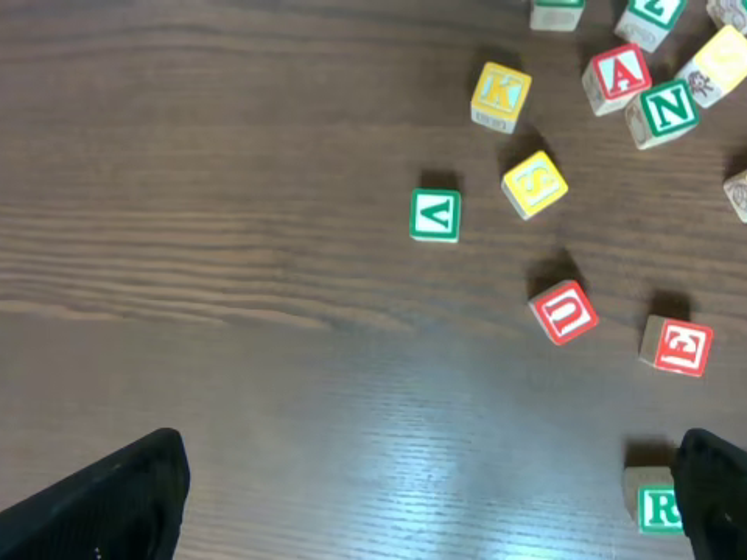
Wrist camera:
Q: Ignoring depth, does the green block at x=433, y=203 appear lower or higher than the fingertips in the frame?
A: Higher.
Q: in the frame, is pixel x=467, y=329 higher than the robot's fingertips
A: Yes.
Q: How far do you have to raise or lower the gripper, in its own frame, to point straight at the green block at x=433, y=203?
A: 24 millimeters down.
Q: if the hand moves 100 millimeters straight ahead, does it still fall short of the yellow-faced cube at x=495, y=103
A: Yes.
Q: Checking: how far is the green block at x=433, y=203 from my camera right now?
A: Approximately 317 millimeters.
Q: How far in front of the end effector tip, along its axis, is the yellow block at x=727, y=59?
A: Approximately 257 millimeters.
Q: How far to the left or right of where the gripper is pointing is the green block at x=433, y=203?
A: 5 millimeters right.
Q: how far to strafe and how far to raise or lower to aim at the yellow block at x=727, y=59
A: 181 millimeters right; 59 millimeters up.
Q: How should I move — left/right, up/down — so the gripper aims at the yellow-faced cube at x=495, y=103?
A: 44 millimeters right; 33 millimeters up.
